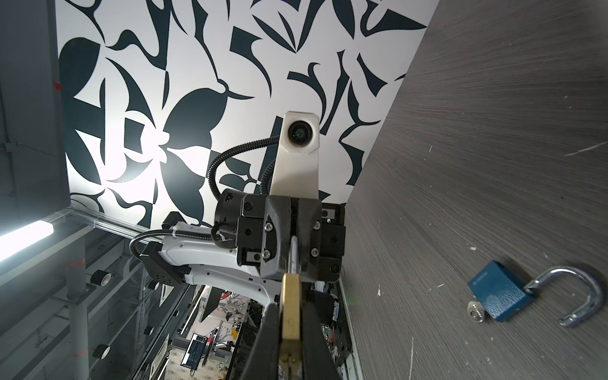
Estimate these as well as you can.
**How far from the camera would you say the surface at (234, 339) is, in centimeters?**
330.6

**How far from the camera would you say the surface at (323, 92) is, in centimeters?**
62.2

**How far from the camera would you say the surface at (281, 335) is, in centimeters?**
7.5

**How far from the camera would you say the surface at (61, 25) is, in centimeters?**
58.4

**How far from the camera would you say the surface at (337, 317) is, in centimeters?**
47.6

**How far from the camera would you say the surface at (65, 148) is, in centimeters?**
71.1

